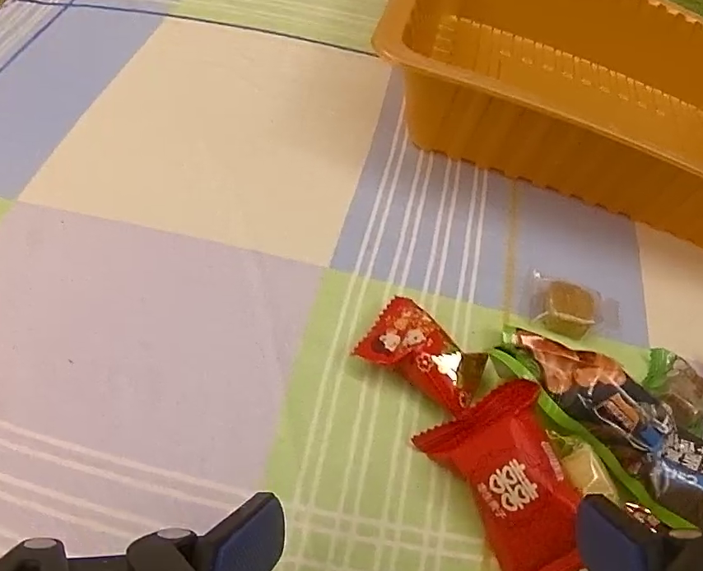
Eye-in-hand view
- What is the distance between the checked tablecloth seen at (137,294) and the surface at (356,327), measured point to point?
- As the crow flies, the checked tablecloth seen at (137,294) to the surface at (356,327) is 8.7 cm.
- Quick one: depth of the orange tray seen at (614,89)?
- Looking through the camera, the orange tray seen at (614,89) is about 39.4 cm away.
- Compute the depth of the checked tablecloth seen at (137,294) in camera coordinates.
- The depth of the checked tablecloth seen at (137,294) is 23.1 cm.
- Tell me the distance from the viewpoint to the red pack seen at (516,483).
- The distance between the lens and the red pack seen at (516,483) is 17.6 cm.
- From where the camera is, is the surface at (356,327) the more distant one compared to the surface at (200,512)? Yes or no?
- Yes.
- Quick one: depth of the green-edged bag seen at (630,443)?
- By my estimate, the green-edged bag seen at (630,443) is 19.8 cm from the camera.
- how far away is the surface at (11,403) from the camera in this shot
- The camera sees the surface at (11,403) at a depth of 19.4 cm.
